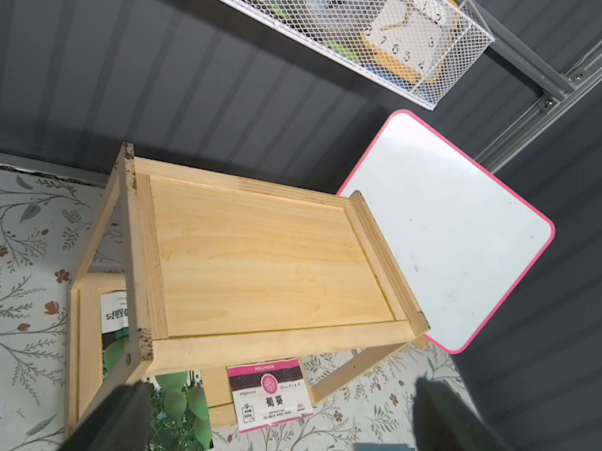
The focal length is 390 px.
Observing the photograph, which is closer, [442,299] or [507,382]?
[442,299]

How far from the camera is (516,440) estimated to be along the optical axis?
789 millimetres

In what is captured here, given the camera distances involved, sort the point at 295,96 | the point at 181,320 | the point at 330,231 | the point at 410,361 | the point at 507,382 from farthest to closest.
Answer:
1. the point at 507,382
2. the point at 410,361
3. the point at 295,96
4. the point at 330,231
5. the point at 181,320

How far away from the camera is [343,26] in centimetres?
38.1

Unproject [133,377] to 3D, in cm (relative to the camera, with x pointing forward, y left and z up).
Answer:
(25.1, 10.7, -8.9)

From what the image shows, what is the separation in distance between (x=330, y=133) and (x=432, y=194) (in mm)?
197

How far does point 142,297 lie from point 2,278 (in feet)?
0.922

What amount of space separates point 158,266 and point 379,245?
273 millimetres

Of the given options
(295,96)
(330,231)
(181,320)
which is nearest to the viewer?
(181,320)

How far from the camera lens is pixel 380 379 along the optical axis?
2.218 ft

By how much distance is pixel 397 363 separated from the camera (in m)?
0.724

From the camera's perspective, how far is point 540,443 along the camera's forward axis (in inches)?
29.80

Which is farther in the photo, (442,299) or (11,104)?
(442,299)

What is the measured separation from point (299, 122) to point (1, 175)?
43.5 cm

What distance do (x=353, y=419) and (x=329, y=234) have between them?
0.294 m

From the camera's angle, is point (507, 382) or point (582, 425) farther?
point (507, 382)

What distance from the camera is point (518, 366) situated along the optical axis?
79.7 cm

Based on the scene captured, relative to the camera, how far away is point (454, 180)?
2.132ft

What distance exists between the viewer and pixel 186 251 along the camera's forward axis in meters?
0.322

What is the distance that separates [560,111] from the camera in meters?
0.763

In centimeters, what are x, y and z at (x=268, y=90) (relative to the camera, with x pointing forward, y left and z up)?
(57.3, 5.1, 19.5)

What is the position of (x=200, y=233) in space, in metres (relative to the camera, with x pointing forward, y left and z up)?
(0.341, 0.089, -0.006)

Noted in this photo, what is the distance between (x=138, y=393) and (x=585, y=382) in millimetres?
828
